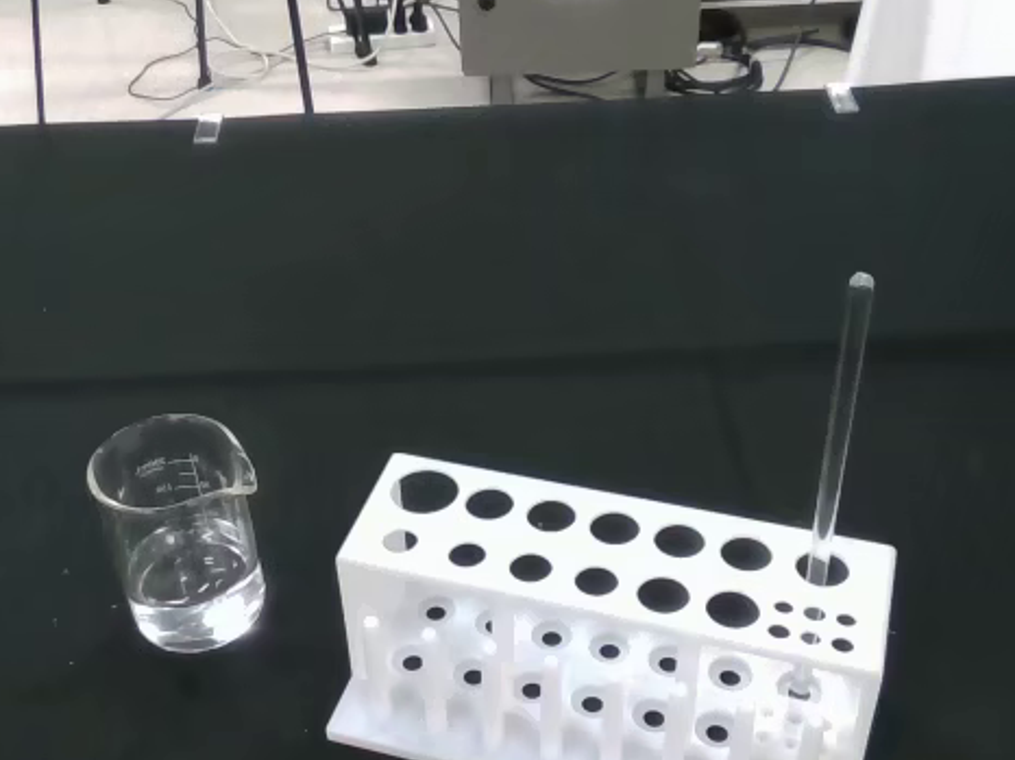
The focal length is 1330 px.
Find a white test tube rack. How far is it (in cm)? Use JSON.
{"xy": [621, 636], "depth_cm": 54.5}
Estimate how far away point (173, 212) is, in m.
0.949
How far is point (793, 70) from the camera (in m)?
2.786
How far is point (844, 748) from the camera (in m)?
0.555
